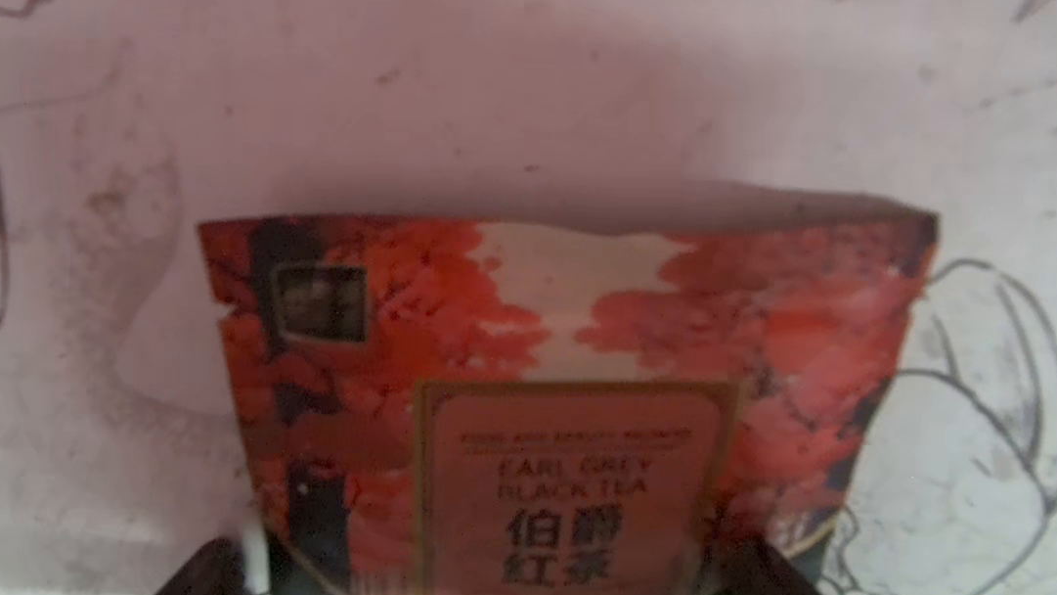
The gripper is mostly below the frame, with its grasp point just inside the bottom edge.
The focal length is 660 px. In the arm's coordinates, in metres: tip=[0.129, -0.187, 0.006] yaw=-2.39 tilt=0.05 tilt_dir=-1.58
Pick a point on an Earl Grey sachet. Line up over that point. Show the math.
Earl Grey sachet: at (563, 446)
Where the gripper would land: (494, 578)
Gap right in the image ≈ 0.008 m
Gap up in the image ≈ 0.028 m
Image right, in the arm's axes = (cos(yaw), sin(yaw)) = (cos(-2.39), sin(-2.39)) = (-0.731, -0.683)
Image up, in the arm's axes = (-sin(yaw), cos(yaw)) = (0.683, -0.731)
Move = gap right × image right + gap up × image up = 0.008 × (-0.731, -0.683) + 0.028 × (0.683, -0.731) = (0.013, -0.026) m
Target = tip + move = (0.129, -0.187) + (0.013, -0.026) = (0.142, -0.213) m
Length of the move = √(0.013² + (-0.026)²) = 0.029 m
Lined up to begin with (within 0.02 m)? 0.029 ≥ 0.02, so no
